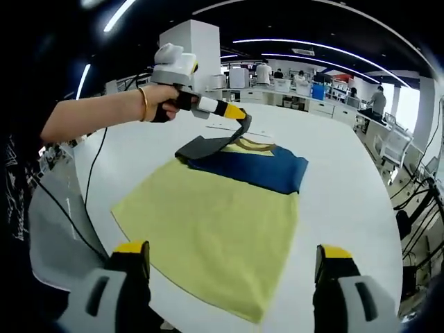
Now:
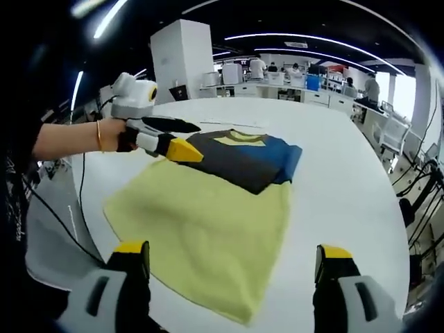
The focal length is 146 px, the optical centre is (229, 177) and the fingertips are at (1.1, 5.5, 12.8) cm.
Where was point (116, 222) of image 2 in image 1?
[124, 221]
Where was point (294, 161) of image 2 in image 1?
[301, 172]
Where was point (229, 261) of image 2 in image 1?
[240, 263]
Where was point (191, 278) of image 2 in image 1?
[202, 277]
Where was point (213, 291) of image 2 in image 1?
[224, 290]
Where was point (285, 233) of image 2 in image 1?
[292, 241]
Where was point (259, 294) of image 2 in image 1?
[270, 294]
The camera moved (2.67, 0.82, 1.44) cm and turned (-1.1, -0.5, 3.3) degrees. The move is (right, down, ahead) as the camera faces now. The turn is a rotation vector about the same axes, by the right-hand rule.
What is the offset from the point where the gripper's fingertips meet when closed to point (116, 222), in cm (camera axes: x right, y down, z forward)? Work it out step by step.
Same point in image 1: (124, 221)
Lens distortion: too large to triangulate
Depth: about 22.4 cm
Right of the camera: about -23.4 cm
Down from the camera: about 9.3 cm
From the fingertips = (right, down, depth) - fingertips = (-23.4, 9.3, 22.4) - (1.1, 5.5, 12.8) = (-24.5, 3.8, 9.6) cm
Between the fingers? no
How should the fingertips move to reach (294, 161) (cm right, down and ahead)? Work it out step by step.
Same point in image 1: (301, 172)
Lens distortion: small
With the camera's turn undone = (301, 172) rotated by (1.1, 0.5, -3.3) degrees = (302, 165)
Disparity in x = 302 - 294 = 8 px, too small to triangulate
Depth: about 29.9 cm
Right of the camera: about 14.3 cm
Down from the camera: about -3.5 cm
From the fingertips = (right, down, depth) - fingertips = (14.3, -3.5, 29.9) - (1.1, 5.5, 12.8) = (13.2, -9.0, 17.1) cm
Between the fingers? no
